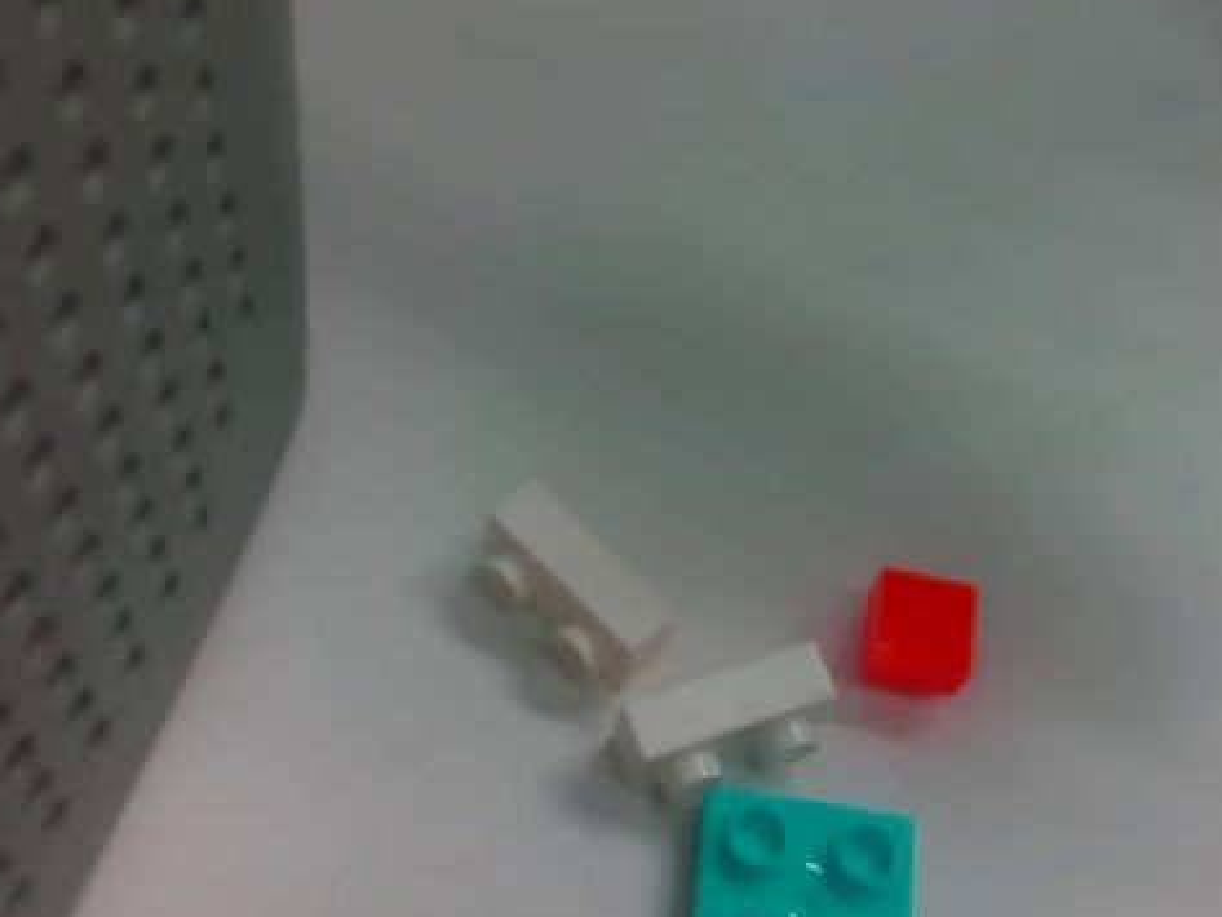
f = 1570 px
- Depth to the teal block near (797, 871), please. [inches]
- Somewhere near 8.9 in.
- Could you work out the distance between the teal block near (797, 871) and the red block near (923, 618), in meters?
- Around 0.045 m.
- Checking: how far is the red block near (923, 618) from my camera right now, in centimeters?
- It's 24.6 cm away.
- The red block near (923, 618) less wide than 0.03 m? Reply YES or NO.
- YES
